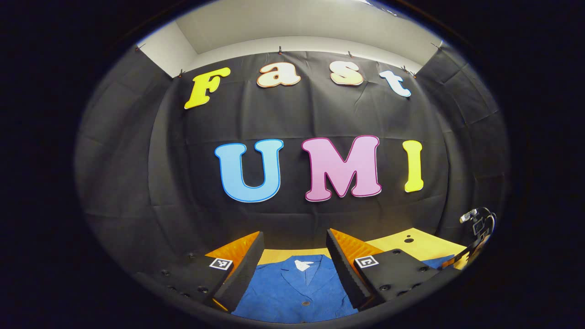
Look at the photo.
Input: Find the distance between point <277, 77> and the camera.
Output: Estimated at 24.9 inches.
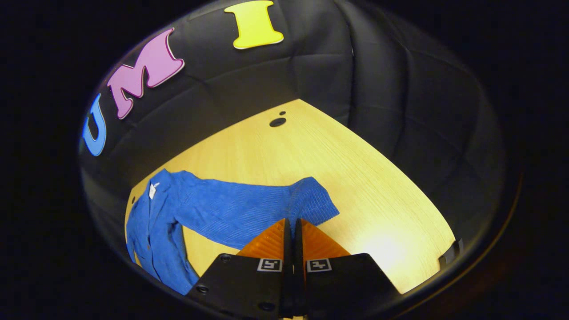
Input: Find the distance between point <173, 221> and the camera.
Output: Estimated at 8.8 inches.
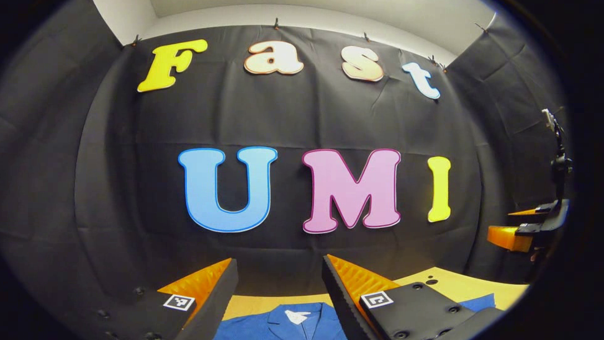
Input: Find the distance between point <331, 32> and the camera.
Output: Estimated at 27.3 inches.
